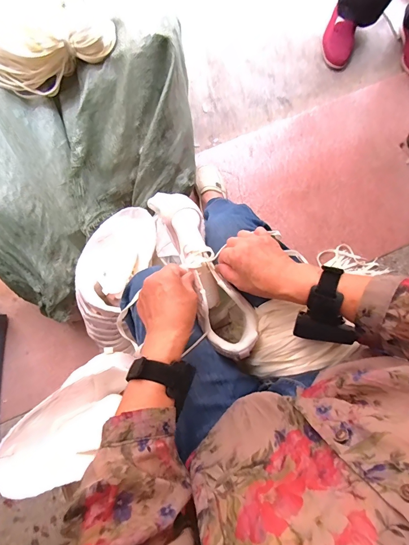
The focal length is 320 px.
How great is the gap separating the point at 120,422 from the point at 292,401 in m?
0.162

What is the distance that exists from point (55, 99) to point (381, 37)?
1080mm

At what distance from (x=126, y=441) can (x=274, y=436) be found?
0.136m

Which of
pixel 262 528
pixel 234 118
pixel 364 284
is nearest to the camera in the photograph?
pixel 262 528

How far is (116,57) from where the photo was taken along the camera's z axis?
24.69 inches

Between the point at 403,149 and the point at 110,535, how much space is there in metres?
1.169

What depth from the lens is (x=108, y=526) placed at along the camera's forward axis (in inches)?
9.52

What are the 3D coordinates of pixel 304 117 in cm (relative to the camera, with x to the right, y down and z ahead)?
(31.0, -47.9, 100.0)

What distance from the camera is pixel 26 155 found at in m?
0.661

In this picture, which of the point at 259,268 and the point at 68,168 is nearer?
the point at 259,268

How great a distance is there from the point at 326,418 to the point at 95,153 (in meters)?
0.676

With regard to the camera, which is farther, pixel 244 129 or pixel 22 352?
pixel 244 129

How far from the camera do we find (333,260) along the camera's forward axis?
0.938 metres

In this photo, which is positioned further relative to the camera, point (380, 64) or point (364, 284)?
point (380, 64)

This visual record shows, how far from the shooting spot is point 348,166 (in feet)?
3.202

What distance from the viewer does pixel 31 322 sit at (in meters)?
0.886

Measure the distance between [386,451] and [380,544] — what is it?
0.187ft

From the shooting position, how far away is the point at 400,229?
0.970m

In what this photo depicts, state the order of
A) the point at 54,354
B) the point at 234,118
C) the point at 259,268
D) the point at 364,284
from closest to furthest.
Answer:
1. the point at 364,284
2. the point at 259,268
3. the point at 54,354
4. the point at 234,118

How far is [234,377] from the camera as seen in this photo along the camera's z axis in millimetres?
466

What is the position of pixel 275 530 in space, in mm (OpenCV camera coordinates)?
(43, 157, 197)

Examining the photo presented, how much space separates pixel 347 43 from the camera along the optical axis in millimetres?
1015

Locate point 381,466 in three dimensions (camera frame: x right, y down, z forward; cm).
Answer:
(11.4, 12.5, 20.9)
